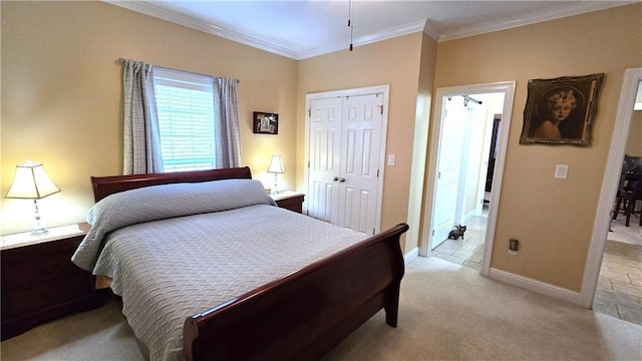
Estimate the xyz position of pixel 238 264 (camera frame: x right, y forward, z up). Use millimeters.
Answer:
(-458, 1521, -464)

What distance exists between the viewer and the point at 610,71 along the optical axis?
218cm

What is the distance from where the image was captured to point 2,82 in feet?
6.36

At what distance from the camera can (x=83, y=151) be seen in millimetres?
2326

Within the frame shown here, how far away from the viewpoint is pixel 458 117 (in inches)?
143

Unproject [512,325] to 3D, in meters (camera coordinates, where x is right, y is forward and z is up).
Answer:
(1.51, 2.17, -1.14)

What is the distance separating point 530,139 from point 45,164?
13.6ft

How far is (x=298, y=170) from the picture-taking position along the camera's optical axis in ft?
13.4

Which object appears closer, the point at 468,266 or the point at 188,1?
the point at 188,1

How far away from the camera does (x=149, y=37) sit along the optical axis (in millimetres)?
2557

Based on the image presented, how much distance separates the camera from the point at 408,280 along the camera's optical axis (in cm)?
282

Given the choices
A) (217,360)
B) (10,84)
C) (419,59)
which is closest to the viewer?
(217,360)

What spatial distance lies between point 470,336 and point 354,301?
41.2 inches

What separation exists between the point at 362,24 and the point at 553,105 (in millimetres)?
1897

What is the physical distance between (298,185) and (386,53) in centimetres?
213

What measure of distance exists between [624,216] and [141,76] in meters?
7.99

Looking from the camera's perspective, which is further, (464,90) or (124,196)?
(464,90)

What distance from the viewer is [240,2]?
7.85 feet

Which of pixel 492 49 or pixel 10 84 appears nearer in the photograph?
pixel 10 84

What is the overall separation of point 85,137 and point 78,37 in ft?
2.61

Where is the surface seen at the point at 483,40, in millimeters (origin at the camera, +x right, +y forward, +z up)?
(1603, 2719, 1385)

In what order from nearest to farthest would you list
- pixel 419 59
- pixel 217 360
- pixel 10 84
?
1. pixel 217 360
2. pixel 10 84
3. pixel 419 59

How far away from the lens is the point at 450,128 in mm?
3457
